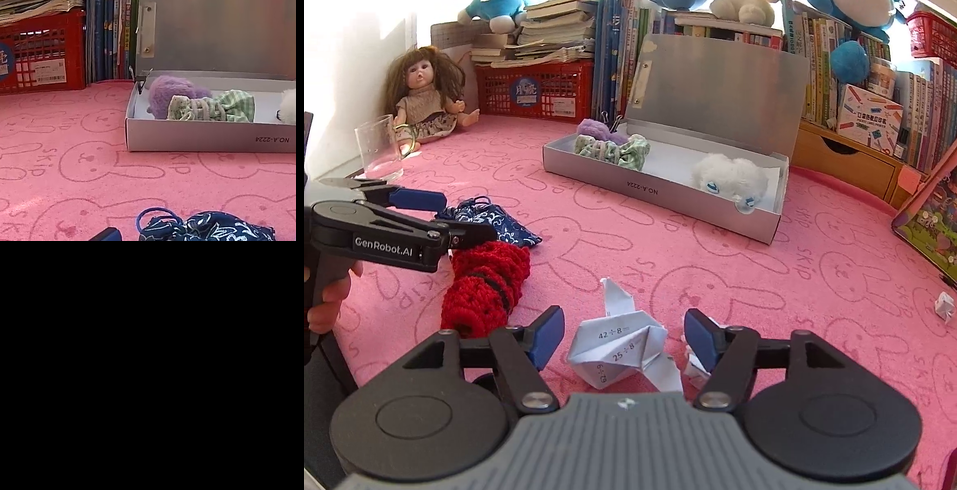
Check if point (283, 64) is closer to camera than the pink rabbit-print cloth seen at (47, 157). Answer yes or no.
No.
Check if point (169, 65) is closer to camera than the open silver box seen at (251, 141). Answer yes or no.
No.
Check if point (202, 149) is closer to camera than point (271, 200). Answer yes or no.
No.
Check if point (215, 5) is closer to camera than point (168, 116). Answer yes or no.
No.
How far is point (184, 2) from me, looking through this camera? (in cm) Tell me briefly.
In camera coordinates, point (184, 2) has a depth of 50.7 cm.
camera to the red basket seen at (6, 60) distance pls
(in cm) Answer in a sentence.
From the lens, the red basket seen at (6, 60) is about 52.4 cm away.
How far is the pink rabbit-print cloth seen at (47, 157) away from point (184, 2)? (in cm) Answer in a sentence.
A straight line from the pink rabbit-print cloth seen at (47, 157) to point (184, 2) would be 35.6 cm long.
